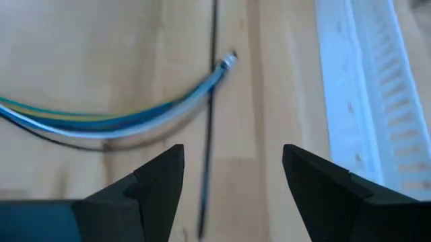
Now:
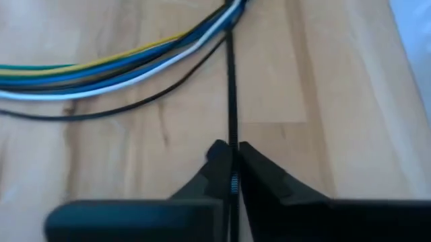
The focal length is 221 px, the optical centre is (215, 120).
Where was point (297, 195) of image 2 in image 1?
on the gripper
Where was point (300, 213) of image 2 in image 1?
on the gripper
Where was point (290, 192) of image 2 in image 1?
on the gripper
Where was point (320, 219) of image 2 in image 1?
on the gripper
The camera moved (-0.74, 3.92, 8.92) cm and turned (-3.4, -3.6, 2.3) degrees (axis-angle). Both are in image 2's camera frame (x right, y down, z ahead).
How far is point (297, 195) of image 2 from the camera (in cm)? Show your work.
Same point in image 1: it moves with the camera, so can't triangulate
Estimated depth ≈ 6.1 cm
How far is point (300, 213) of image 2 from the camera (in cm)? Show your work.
Same point in image 1: it moves with the camera, so can't triangulate
Estimated depth ≈ 4.6 cm
